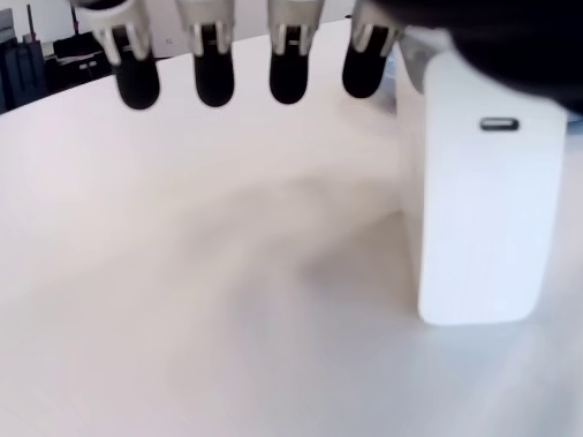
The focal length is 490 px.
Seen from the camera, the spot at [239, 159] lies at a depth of 21 cm.
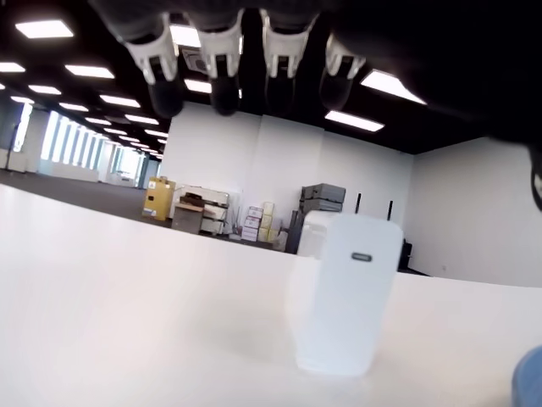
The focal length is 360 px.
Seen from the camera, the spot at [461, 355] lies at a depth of 15 cm.
